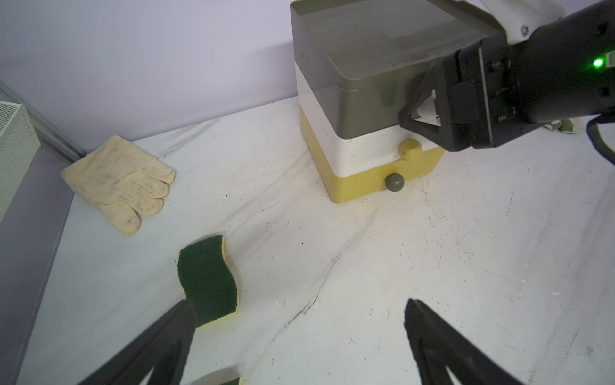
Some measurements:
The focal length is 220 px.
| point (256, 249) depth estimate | 34.8 cm. |
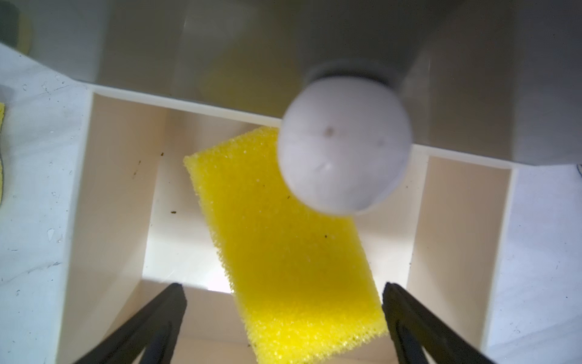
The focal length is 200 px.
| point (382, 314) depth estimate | 10.5 cm. |
